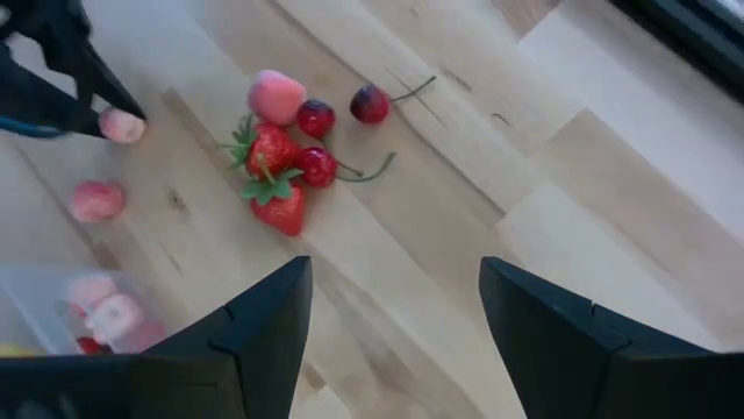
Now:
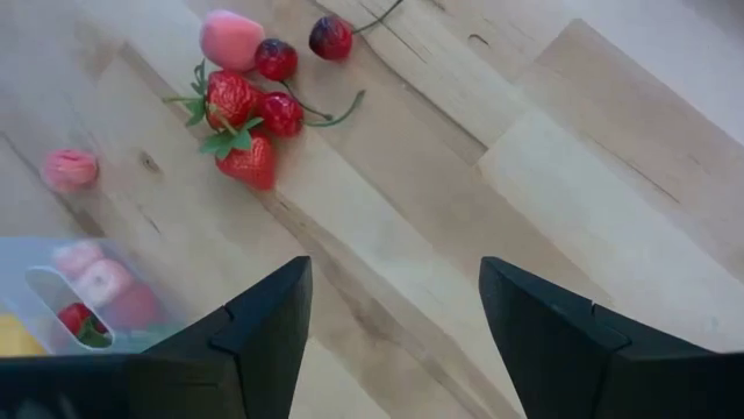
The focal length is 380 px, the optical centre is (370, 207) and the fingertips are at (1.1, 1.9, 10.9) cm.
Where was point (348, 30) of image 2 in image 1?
[386, 99]
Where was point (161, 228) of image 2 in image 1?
[181, 266]
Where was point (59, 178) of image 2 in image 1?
[87, 210]
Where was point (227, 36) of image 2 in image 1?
[274, 94]
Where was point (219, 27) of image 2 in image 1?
[267, 85]
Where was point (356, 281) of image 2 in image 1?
[373, 329]
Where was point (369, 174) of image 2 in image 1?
[394, 229]
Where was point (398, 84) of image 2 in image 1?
[425, 149]
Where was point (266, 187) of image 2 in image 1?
[294, 234]
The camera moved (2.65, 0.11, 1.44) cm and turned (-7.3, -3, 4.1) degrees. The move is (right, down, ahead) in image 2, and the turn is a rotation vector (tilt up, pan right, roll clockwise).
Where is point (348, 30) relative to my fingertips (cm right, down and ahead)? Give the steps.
Same point in image 1: (386, 99)
Lens distortion: small
Without the rotation = (386, 99) rotated by (7.3, 3, -4.1) degrees = (397, 42)
Parallax in x = 397 - 348 = 49 px
Pixels from centre = 397 - 370 = 27 px
Depth = (focal length * move right - pixels from centre * move ahead) / parallax = (380 * 2.65 - 27 * 1.44) / 49 = (1007 - 38.88) / 49 = 968.12 / 49 = 19.8 cm
Right of the camera = (x - centre x) * depth / focal length = (348 - 370) * 19.8 / 380 = -1.1 cm
Down from the camera = (y - centre y) * depth / focal length = (30 - 207) * 19.8 / 380 = -9.2 cm
Offset = (right, down, depth) - fingertips = (-1.1, -9.2, 19.8) - (1.1, 1.9, 10.9) = (-2.2, -11.1, 8.9) cm
Between the fingers? no
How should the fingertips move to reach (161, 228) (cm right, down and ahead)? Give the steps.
Same point in image 1: (181, 266)
Lens distortion: small
Without the rotation = (181, 266) rotated by (7.3, 3, -4.1) degrees = (210, 228)
Parallax in x = 210 - 161 = 49 px
Pixels from centre = 210 - 370 = -160 px
Depth = (focal length * move right - pixels from centre * move ahead) / parallax = (380 * 2.65 - (-160) * 1.44) / 49 = (1007 - (-230.4)) / 49 = 1237.4 / 49 = 25.3 cm
Right of the camera: about -14.1 cm
Down from the camera: about 1.4 cm
Offset = (right, down, depth) - fingertips = (-14.1, 1.4, 25.3) - (1.1, 1.9, 10.9) = (-15.2, -0.5, 14.4) cm
Between the fingers? no
